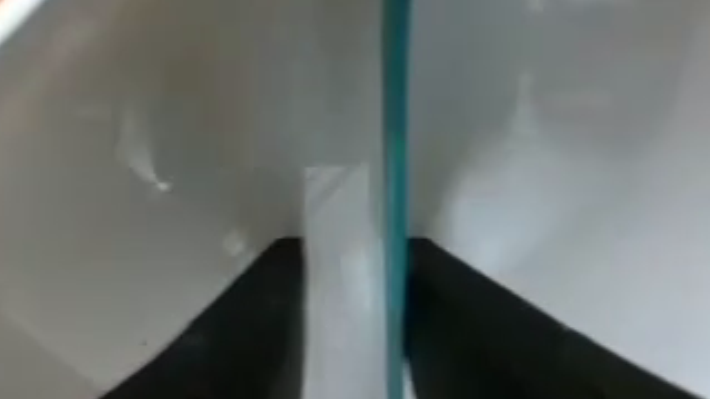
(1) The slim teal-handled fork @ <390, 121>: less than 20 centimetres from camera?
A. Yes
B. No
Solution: A
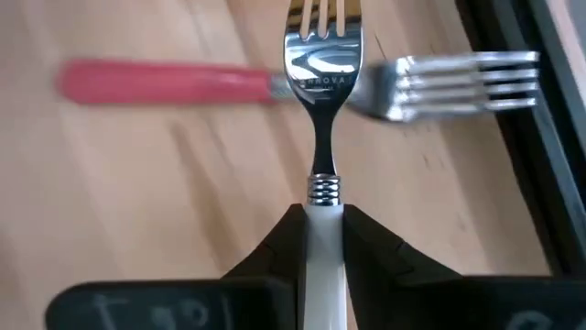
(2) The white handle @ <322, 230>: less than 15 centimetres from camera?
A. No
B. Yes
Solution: B
